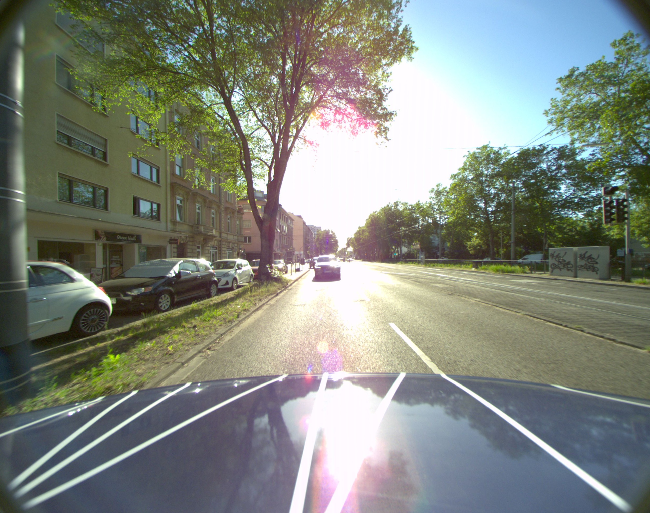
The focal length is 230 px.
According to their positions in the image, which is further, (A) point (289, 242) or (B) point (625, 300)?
(A) point (289, 242)

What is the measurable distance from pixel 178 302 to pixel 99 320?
2.40 meters

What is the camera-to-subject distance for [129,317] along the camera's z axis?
6.36 meters

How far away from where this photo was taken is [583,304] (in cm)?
650

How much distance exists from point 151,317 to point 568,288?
15.0 m

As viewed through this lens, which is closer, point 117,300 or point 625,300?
point 117,300

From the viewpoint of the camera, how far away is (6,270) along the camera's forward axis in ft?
7.39

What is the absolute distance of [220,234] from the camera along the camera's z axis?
2593cm

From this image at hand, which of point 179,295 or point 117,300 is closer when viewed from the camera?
point 117,300

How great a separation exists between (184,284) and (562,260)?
62.8ft

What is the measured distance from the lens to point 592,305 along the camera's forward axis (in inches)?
249

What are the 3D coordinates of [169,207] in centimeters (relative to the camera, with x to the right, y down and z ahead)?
(-1227, -402, 1789)

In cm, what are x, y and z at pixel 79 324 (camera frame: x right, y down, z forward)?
(-455, 121, 421)

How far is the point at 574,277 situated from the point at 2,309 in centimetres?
1977

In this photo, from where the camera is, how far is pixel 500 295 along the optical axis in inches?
320

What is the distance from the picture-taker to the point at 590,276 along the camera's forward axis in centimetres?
1179

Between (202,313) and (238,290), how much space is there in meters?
5.12

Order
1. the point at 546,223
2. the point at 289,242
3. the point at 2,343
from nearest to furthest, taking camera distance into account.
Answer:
the point at 2,343
the point at 546,223
the point at 289,242

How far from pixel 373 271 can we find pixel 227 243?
17.8 metres

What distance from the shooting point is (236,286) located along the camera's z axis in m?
11.0

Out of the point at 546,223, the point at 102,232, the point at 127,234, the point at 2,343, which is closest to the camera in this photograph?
the point at 2,343

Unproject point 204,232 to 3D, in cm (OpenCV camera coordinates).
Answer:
(-1126, -243, 2103)

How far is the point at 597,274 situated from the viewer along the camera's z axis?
11478mm
